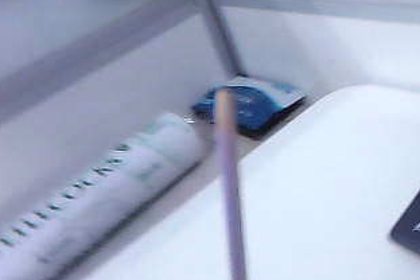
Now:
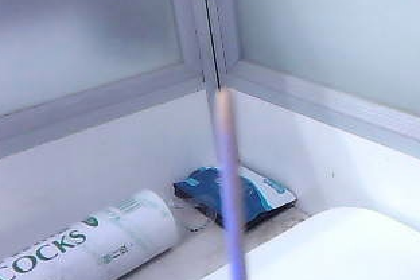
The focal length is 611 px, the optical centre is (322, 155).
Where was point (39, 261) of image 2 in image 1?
[85, 187]
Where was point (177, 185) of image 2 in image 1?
[196, 107]
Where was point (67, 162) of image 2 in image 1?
[91, 102]
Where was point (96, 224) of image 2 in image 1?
[128, 149]
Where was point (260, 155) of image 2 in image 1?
[263, 62]
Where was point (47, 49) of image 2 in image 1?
[46, 2]
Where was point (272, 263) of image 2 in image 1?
[283, 149]
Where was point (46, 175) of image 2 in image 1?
[75, 118]
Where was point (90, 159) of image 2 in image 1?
[111, 97]
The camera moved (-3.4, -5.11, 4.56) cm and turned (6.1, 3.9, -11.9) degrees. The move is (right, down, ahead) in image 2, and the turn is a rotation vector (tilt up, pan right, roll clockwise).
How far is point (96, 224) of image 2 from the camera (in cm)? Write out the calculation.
Same point in image 1: (128, 149)
Lens distortion: small
With the camera's turn undone = (128, 149) rotated by (-6.1, -3.9, 11.9) degrees = (80, 169)
Shift in y = 169 − 224 = -55 px
Pixels from centre = 169 − 155 = 14 px
Depth = (focal length × move down − pixels from centre × move ahead) ÷ shift = (611 × (-5.11) − 14 × 4.56) ÷ (-55) = (-3122.21 − 63.84) ÷ (-55) = -3186.05 ÷ (-55) = 57.9 cm
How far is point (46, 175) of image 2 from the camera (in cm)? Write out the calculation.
Same point in image 1: (75, 118)
Lens distortion: small
With the camera's turn undone = (75, 118) rotated by (-6.1, -3.9, 11.9) degrees = (34, 127)
Shift in y = 127 − 175 = -48 px
Pixels from centre = 127 − 155 = -28 px
Depth = (focal length × move down − pixels from centre × move ahead) ÷ shift = (611 × (-5.11) − (-28) × 4.56) ÷ (-48) = (-3122.21 − (-127.68)) ÷ (-48) = -2994.53 ÷ (-48) = 62.4 cm
